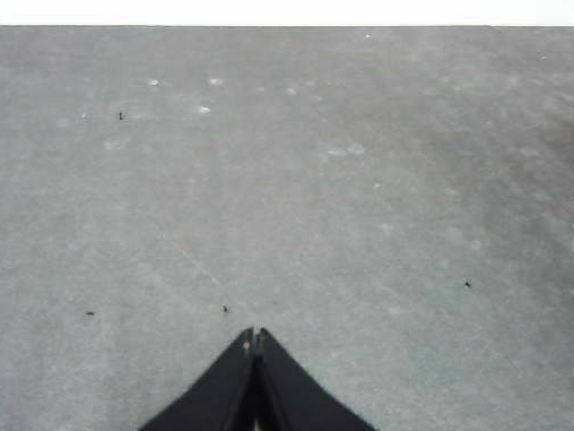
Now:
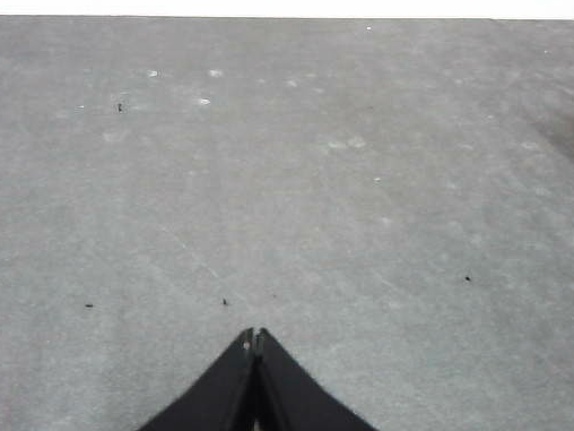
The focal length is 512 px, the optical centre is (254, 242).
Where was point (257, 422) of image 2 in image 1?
on the gripper
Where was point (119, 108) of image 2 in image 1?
[119, 116]
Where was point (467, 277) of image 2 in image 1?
[467, 283]
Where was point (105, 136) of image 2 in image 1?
[106, 144]
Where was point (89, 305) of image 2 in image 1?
[91, 313]
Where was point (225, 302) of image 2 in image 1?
[226, 309]
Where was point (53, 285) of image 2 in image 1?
[54, 293]
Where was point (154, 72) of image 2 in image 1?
[154, 81]
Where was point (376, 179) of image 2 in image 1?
[376, 185]
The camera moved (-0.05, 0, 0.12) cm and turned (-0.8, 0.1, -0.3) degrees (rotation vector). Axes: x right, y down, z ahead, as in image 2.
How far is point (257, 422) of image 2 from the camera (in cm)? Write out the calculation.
In image 1: it moves with the camera, so can't triangulate
Depth ~ 12.0 cm
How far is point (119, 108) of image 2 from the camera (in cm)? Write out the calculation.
In image 1: (119, 116)
Lens distortion: small
Without the rotation = (119, 116) rotated by (0.8, -0.1, 0.3) degrees = (118, 108)
Parallax in x = 118 - 119 = -1 px, too small to triangulate
Depth ~ 46.5 cm
